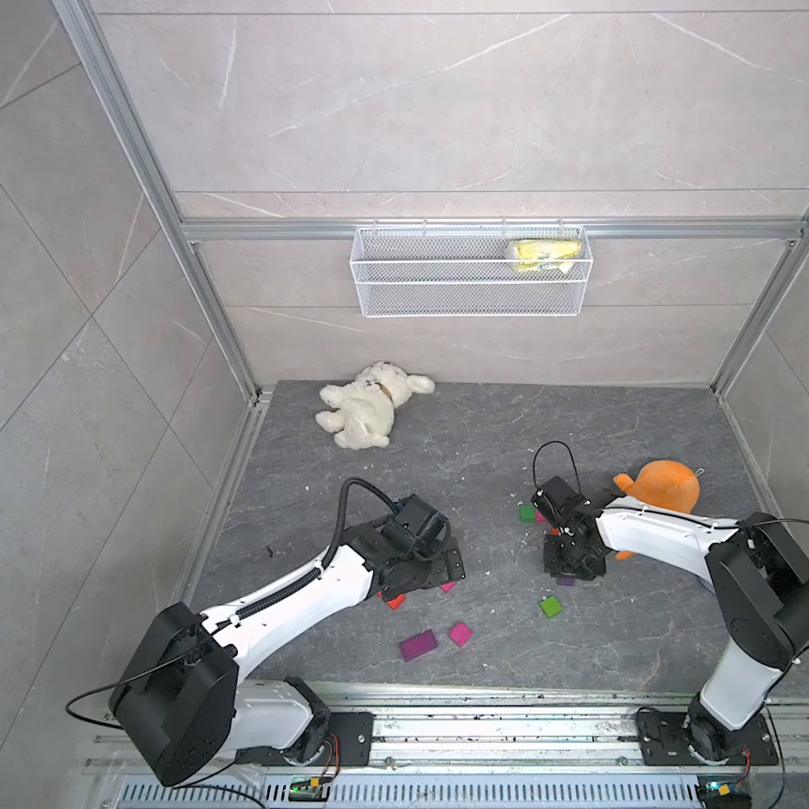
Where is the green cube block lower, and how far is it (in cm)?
(552, 607), 87.7 cm
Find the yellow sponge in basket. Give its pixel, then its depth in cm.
(528, 255), 87.0 cm
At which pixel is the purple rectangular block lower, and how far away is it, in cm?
(415, 646), 83.7 cm
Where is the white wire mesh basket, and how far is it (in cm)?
(503, 271), 91.5 cm
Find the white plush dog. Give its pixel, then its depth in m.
(361, 419), 1.044 m
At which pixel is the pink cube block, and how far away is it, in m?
(461, 634), 0.848 m
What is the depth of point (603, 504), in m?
0.680
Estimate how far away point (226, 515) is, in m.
1.019
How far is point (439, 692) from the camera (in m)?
0.821
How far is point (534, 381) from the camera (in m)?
1.249
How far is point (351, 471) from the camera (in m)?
1.078
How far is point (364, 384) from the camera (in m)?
1.101
